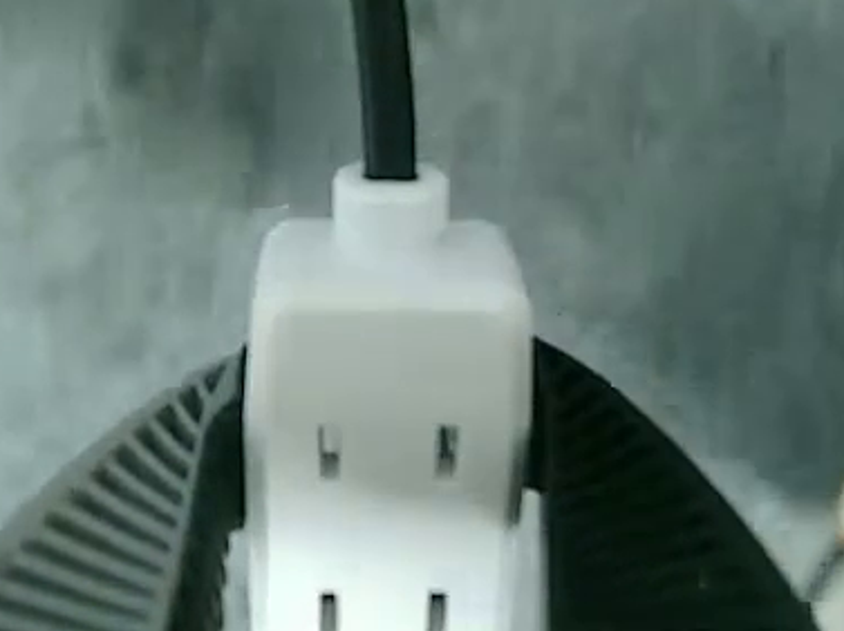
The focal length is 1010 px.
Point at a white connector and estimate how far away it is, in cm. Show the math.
Position in the image: (388, 359)
Edge pixels: (245, 416), (529, 416)
Apparent size = 529 - 245 = 284 px
True size ~ 3.0 cm
Depth = focal length * true size / apparent size = 1010 * 3.0 / 284 = 10.7 cm
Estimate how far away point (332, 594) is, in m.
0.12
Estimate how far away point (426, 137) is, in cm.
18.2
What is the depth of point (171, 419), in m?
0.11
